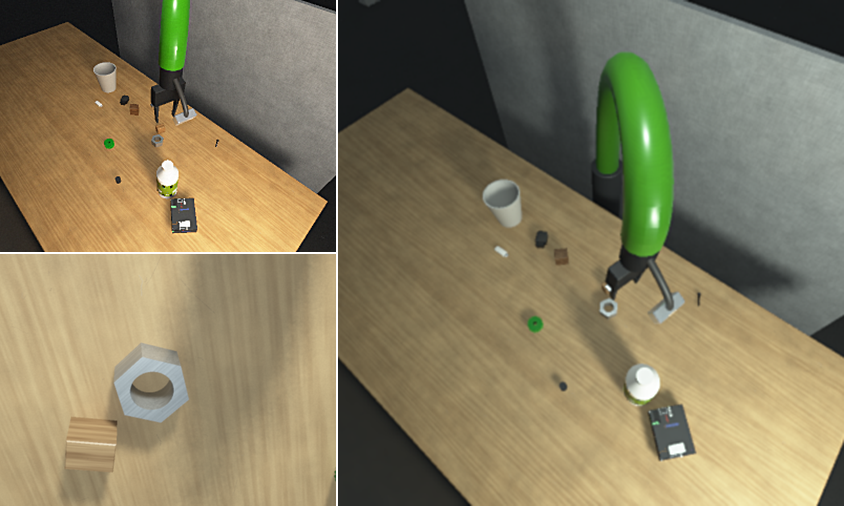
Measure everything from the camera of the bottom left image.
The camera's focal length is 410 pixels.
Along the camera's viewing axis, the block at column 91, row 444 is two hundred forty-one millimetres out.
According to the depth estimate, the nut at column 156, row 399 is two hundred fifty millimetres from the camera.
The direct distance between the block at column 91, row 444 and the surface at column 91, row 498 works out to seventy-two millimetres.
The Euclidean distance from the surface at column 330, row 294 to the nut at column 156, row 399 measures one hundred seventeen millimetres.
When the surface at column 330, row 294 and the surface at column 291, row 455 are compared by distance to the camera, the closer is the surface at column 330, row 294.
